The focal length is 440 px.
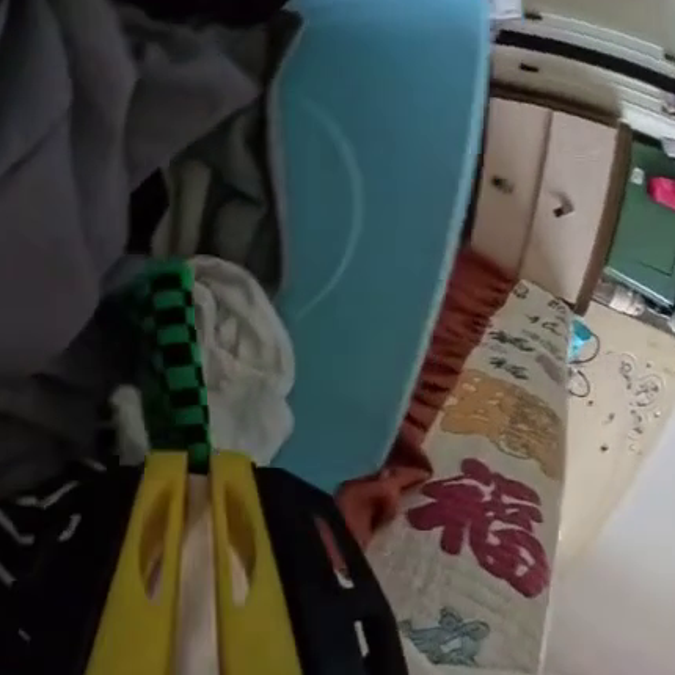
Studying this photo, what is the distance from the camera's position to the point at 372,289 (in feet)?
1.076

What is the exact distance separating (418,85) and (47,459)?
0.312 meters

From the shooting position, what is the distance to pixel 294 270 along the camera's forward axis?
35.1cm

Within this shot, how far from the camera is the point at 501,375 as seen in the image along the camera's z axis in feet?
2.150

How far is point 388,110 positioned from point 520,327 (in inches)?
27.91

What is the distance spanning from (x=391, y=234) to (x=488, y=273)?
3.217 feet

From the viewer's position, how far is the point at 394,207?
30.0 centimetres

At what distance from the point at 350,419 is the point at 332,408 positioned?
1.8cm

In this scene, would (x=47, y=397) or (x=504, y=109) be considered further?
(x=504, y=109)

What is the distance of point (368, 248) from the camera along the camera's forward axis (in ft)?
1.048

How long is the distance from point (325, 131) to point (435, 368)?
0.371 meters

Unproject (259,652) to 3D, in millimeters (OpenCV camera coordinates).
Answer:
(-10, 51, 59)

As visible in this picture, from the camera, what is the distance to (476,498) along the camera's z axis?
16.00 inches

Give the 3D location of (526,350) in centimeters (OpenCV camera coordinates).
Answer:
(34.3, 1.0, 78.9)

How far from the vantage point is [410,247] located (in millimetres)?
302

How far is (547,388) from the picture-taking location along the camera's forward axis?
2.237 ft

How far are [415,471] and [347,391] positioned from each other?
0.115m

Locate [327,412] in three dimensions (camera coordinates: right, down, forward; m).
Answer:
(-0.007, 0.060, 0.364)

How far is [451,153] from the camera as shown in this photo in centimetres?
27.0
